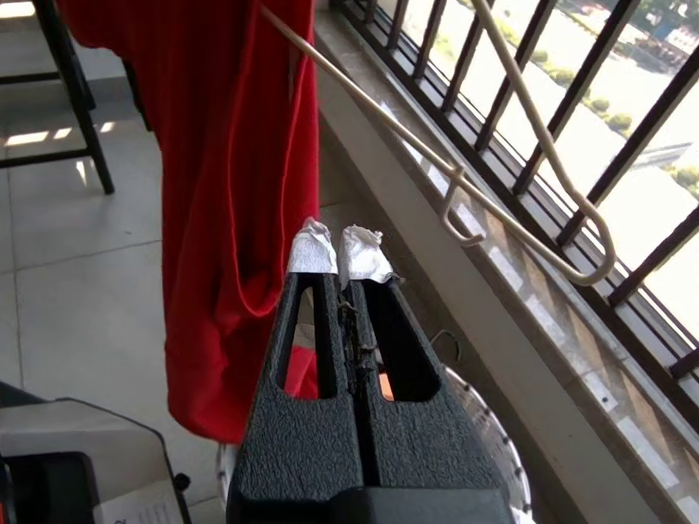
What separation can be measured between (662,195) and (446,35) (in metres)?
0.58

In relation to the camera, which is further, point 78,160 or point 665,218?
point 78,160

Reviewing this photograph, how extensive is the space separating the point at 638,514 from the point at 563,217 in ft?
1.52

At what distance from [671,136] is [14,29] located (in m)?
1.88

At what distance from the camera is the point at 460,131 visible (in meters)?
1.08

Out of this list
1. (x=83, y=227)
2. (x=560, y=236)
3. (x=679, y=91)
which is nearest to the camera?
(x=679, y=91)

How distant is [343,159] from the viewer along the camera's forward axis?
57.27 inches

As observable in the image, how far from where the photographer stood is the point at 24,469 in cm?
61.4

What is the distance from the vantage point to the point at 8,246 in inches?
43.98

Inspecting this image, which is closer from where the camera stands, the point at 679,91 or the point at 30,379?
the point at 679,91

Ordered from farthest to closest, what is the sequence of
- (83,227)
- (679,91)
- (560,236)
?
1. (83,227)
2. (560,236)
3. (679,91)

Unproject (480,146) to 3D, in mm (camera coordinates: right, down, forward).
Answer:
(255, -228, 1037)

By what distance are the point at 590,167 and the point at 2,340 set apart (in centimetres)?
114.6

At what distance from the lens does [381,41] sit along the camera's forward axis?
1.28m

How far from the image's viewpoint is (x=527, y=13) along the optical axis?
0.92m

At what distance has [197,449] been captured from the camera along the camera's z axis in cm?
90.6

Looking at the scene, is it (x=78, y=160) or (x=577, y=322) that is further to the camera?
(x=78, y=160)

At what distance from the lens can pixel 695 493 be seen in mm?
718

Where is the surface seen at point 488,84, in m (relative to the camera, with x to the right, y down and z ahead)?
(0.277, -0.356, 1.054)

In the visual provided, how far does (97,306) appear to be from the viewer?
105.7cm

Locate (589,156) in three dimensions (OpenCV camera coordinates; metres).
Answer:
(0.389, -0.172, 0.876)

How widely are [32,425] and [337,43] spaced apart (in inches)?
44.45

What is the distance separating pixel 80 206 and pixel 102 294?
295 mm
